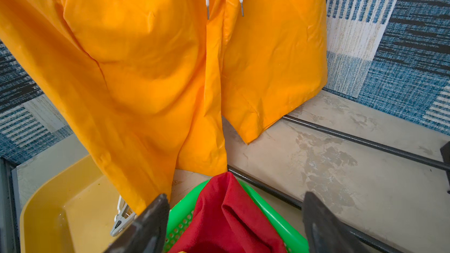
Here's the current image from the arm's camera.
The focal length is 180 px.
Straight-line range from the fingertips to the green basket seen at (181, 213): 0.203 m.
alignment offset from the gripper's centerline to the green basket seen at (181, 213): Left 0.077 m, down 0.158 m.
